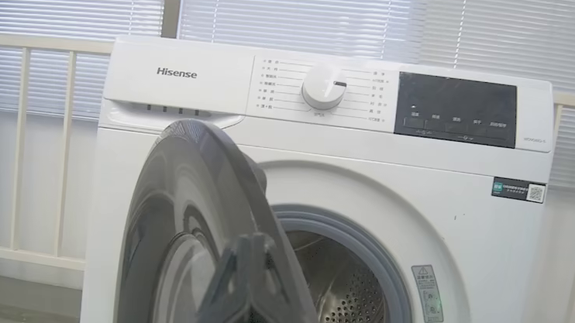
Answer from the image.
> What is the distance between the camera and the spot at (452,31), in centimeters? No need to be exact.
Roughly 121cm
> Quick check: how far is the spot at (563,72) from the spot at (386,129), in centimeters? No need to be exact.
Roughly 100cm
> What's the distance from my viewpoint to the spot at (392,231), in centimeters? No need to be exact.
Roughly 52cm
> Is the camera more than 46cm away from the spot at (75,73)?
Yes
